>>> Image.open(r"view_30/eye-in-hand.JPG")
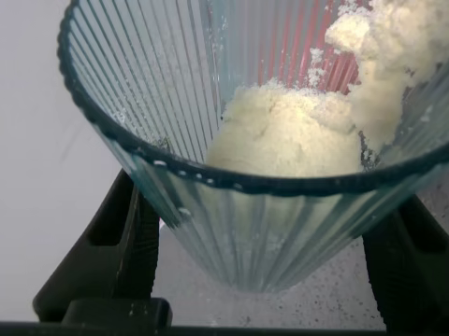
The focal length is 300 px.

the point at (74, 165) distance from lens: 19.2in.
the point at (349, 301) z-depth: 11.5in.
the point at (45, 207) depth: 20.6in.
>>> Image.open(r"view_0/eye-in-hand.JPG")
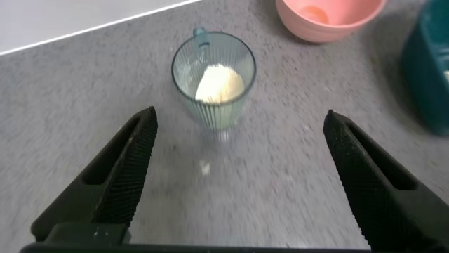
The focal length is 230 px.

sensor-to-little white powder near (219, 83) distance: 10.3in.
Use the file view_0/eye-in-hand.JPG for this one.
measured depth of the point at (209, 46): 9.7in.
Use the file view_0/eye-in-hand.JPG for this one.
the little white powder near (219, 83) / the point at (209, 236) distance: 7.2in.
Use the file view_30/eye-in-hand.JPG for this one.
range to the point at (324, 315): 12.1in.
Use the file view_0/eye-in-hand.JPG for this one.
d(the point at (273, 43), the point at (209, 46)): 5.9in.
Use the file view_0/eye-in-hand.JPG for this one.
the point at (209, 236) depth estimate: 10.8in.
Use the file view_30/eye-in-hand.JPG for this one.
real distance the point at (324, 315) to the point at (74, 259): 11.9in.
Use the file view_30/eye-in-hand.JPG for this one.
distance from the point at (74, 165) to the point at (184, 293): 11.1in.
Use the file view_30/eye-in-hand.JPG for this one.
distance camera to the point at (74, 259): 2.9in.
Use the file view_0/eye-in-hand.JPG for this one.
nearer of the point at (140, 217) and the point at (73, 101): The point at (140, 217).
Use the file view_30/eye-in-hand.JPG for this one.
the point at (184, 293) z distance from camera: 20.5in.
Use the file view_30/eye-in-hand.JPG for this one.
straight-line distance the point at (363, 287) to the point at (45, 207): 19.8in.
